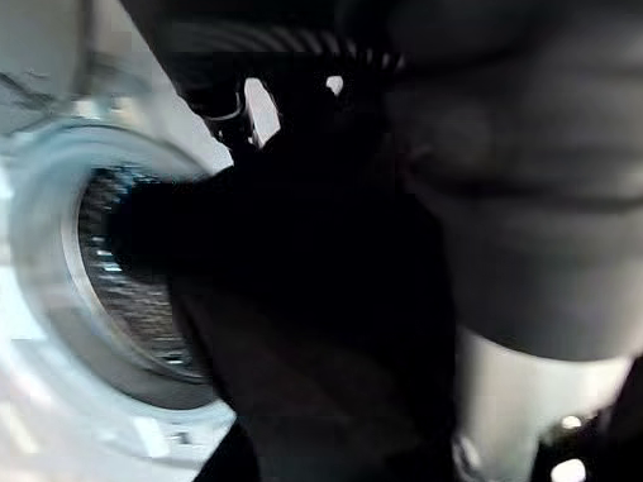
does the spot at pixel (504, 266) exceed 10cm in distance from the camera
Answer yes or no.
no
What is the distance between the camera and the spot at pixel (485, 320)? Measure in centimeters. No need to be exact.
about 7cm
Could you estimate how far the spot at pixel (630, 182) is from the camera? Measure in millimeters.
about 53mm
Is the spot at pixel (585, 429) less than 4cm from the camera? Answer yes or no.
no
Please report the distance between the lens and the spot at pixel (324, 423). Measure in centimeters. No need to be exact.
about 9cm
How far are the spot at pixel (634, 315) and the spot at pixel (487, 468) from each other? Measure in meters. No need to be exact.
about 0.05m
